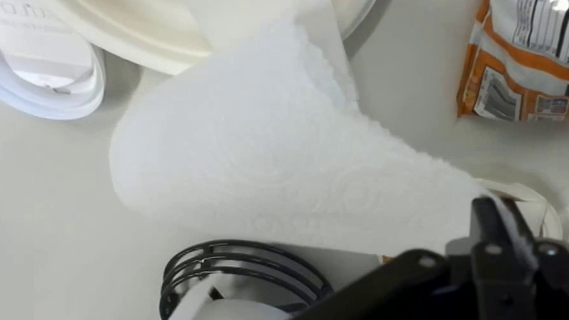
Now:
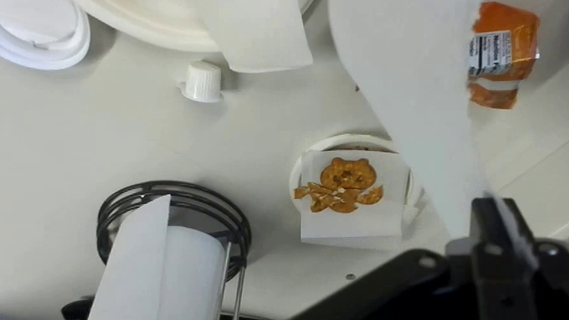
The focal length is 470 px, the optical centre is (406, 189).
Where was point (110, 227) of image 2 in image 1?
[177, 290]
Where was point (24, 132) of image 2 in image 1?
[71, 191]
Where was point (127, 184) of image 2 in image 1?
[188, 245]
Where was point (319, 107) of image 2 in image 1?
[407, 142]
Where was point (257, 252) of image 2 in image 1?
out of view
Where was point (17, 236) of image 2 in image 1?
[91, 299]
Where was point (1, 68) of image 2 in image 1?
[30, 121]
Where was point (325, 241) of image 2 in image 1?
hidden
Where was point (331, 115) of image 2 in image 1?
[425, 153]
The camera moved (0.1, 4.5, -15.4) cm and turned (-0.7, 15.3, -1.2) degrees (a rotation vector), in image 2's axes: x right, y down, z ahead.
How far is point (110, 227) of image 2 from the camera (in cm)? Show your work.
Same point in image 1: (177, 290)
Lens distortion: small
With the camera's turn undone = (177, 290) rotated by (0.7, -15.3, 1.2) degrees = (-8, 296)
Disparity in x = -8 - 110 = -118 px
Pixels from centre = -8 - 406 = -414 px
Depth = (focal length * move right - pixels from centre * move ahead) / disparity = (470 * 0.1 - (-414) * (-15.4)) / (-118) = (47 - 6375.6) / (-118) = -6328.6 / (-118) = 53.6 cm
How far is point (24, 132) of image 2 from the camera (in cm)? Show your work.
Same point in image 1: (71, 191)
Lens distortion: small
With the camera's turn undone = (71, 191) rotated by (0.7, -15.3, 1.2) degrees = (-170, 174)
Disparity in x = -170 - 24 = -194 px
Pixels from centre = -170 - 406 = -576 px
Depth = (focal length * move right - pixels from centre * move ahead) / disparity = (470 * 0.1 - (-576) * (-15.4)) / (-194) = (47 - 8870.4) / (-194) = -8823.4 / (-194) = 45.5 cm
